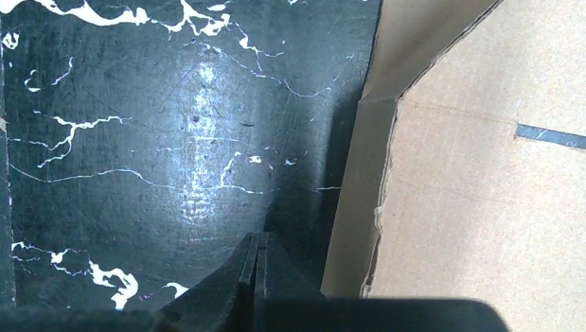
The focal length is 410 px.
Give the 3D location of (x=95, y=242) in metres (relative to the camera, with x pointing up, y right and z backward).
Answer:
(-0.033, -0.085, -0.170)

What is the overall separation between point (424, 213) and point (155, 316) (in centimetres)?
14.6

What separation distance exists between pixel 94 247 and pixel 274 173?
84mm

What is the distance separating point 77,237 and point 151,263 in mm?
34

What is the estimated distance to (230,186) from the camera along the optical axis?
166 mm

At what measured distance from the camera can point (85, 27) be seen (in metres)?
0.16

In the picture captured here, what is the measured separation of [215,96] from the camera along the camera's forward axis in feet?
0.53

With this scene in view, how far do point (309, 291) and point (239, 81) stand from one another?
0.10m

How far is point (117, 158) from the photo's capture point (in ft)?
0.54

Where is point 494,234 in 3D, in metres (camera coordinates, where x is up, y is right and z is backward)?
(-0.027, 0.081, -0.165)

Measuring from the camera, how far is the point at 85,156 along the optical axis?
165mm

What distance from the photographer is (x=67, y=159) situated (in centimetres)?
16.6

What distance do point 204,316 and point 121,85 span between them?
0.12 m

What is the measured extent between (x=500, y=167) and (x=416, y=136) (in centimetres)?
3.5

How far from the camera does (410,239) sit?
0.17 meters

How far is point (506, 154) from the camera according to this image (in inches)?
6.32

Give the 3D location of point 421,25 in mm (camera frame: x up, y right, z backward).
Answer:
(52, 47, -156)

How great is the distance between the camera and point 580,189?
16.2cm
